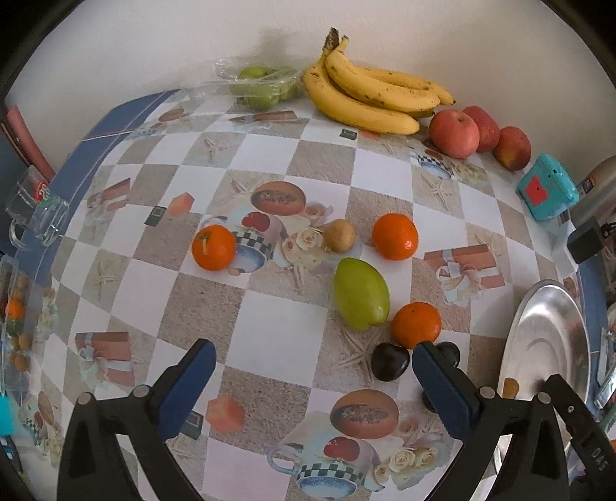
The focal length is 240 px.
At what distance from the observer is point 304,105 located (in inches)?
11.38

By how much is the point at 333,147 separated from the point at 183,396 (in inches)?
10.48

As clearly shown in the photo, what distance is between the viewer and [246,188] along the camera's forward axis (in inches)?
8.67

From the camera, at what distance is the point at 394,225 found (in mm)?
172

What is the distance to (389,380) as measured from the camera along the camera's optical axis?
0.487 feet

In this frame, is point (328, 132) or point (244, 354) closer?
point (244, 354)

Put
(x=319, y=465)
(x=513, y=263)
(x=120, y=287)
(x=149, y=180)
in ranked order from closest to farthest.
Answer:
(x=319, y=465)
(x=120, y=287)
(x=513, y=263)
(x=149, y=180)

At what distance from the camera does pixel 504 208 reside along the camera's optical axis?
0.757 feet

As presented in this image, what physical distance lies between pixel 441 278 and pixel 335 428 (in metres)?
0.16

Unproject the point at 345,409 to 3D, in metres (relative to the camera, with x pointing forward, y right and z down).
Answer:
(0.150, 0.025, 0.101)

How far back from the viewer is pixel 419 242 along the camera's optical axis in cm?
20.5

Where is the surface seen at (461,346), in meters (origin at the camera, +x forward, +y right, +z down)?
(0.169, 0.131, 0.066)

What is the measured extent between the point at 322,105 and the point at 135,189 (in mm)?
261

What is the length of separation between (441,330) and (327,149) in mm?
220

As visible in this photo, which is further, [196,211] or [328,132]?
[328,132]

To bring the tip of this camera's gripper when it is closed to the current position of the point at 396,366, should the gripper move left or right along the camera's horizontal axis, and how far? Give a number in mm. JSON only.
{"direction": "right", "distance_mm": 58}

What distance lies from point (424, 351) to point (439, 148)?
28.9 centimetres

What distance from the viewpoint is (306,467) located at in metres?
0.13

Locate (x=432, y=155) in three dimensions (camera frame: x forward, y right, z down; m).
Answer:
(0.255, 0.159, -0.153)

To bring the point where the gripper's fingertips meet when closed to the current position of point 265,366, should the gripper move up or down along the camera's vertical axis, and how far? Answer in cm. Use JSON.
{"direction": "down", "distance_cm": 3.5}

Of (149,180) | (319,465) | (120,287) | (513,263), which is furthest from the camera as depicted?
(149,180)

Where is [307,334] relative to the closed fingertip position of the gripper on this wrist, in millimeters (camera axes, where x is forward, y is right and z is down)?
(41, -3, 12)

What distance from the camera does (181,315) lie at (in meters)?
0.17

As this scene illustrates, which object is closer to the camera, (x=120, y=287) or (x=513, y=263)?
(x=120, y=287)

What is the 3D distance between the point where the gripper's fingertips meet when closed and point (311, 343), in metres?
0.04

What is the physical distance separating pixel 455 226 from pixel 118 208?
38.8 centimetres

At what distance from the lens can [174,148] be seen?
240mm
